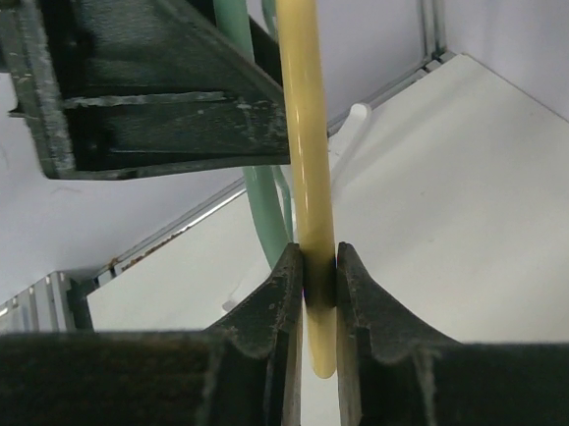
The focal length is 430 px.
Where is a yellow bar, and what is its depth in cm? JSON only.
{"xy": [298, 62], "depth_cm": 11.5}
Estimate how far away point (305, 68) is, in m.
0.12
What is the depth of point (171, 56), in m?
0.12
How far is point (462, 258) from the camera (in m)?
0.51
